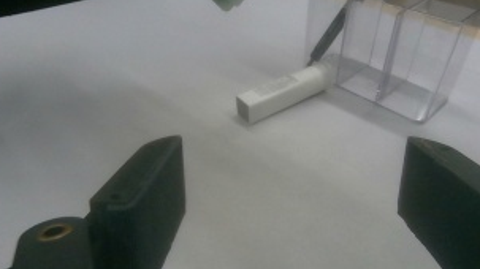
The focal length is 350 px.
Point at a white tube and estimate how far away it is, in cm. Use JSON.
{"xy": [265, 100], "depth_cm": 27.0}
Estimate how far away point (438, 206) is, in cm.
8.4
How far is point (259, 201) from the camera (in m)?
0.215
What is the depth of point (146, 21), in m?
0.436
